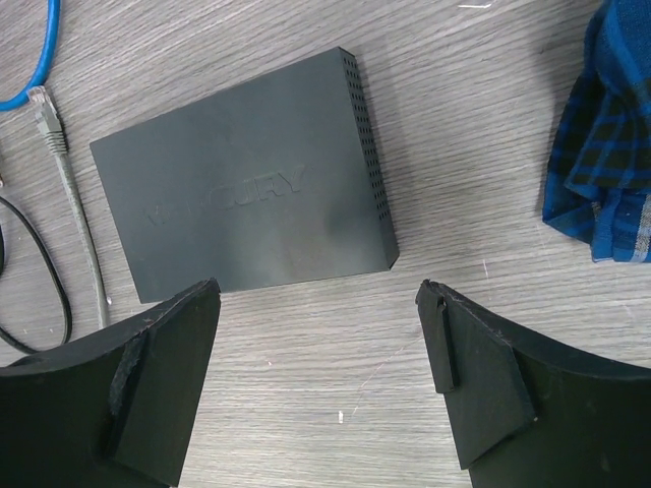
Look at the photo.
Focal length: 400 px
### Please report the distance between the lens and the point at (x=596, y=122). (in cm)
About 13.7 centimeters.

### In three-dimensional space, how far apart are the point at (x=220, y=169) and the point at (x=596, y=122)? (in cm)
About 16.0 centimeters.

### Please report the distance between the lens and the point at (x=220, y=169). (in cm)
About 19.9 centimeters.

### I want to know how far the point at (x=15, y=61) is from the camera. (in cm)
About 26.6 centimeters.

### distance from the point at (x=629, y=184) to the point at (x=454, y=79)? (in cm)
About 8.5 centimeters.

